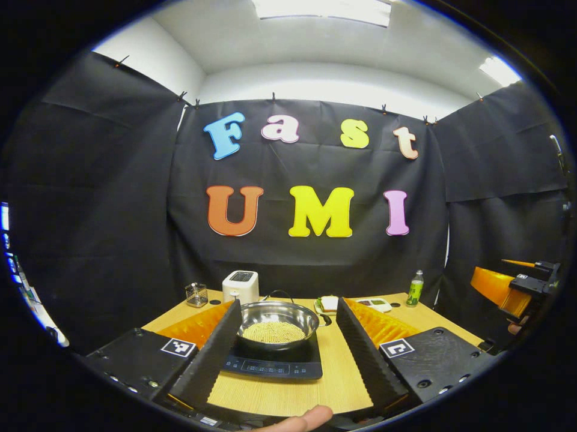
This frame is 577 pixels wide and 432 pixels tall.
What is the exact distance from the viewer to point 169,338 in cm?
6.4

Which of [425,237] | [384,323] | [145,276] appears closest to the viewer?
[384,323]

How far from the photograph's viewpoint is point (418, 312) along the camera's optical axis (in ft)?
1.945

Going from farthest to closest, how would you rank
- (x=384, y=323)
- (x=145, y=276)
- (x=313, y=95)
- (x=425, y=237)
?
(x=313, y=95)
(x=425, y=237)
(x=145, y=276)
(x=384, y=323)

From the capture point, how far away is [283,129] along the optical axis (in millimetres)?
1024

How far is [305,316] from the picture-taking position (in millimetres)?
524

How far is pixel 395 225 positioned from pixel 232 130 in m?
1.130

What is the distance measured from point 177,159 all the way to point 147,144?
0.239m

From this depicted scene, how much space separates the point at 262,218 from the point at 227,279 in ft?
1.308

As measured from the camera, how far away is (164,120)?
79.7 cm

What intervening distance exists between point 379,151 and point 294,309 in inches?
41.38

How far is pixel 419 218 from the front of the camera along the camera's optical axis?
94.5cm

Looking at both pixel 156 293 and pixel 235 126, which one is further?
pixel 235 126

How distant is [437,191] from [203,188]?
55.05 inches

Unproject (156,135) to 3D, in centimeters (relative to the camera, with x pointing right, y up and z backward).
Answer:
(-71.6, 49.6, -76.8)

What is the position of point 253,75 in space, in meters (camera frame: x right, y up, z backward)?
(-0.300, 1.330, -1.164)

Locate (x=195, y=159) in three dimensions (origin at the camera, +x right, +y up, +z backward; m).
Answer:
(-0.542, 0.375, -0.983)

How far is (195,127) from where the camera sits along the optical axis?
100.4 cm

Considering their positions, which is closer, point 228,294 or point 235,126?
point 228,294

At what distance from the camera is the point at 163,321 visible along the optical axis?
472 millimetres

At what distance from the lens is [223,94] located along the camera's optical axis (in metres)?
1.110

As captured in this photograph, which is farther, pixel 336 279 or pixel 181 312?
pixel 336 279

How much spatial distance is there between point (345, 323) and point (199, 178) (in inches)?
42.00
